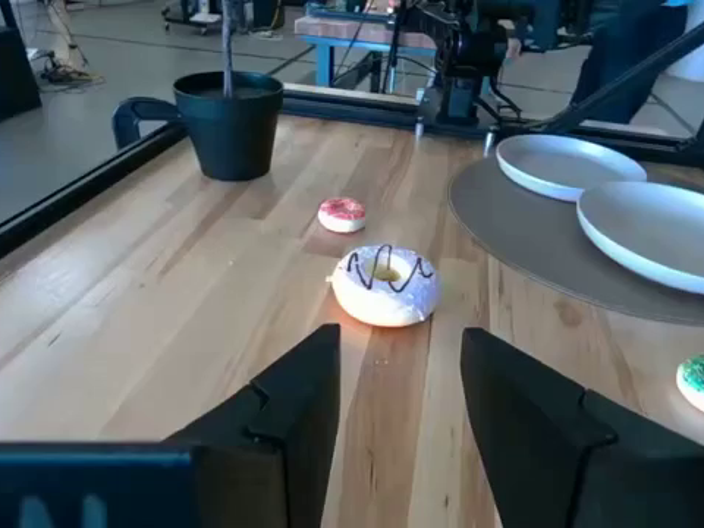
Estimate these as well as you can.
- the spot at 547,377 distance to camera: 78 millimetres
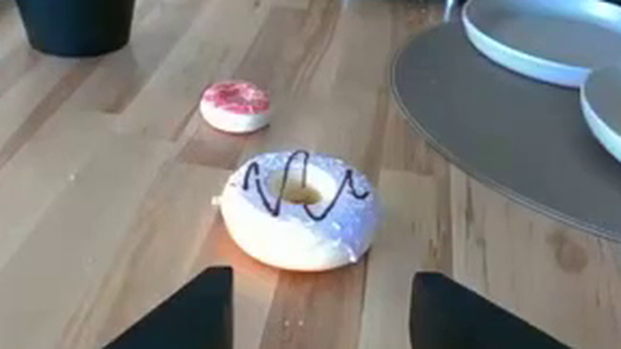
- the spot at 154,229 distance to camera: 390 millimetres
